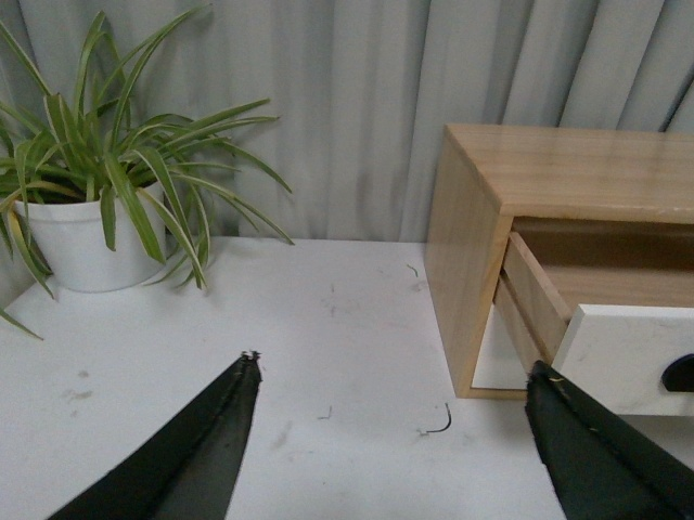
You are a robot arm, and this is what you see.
The vertical component of the handle's offset from the gripper axis, in the wrist image, is 0.105 m down.
Horizontally, the handle is offset from the gripper to the right.
The distance between the lens and the handle is 0.241 m.
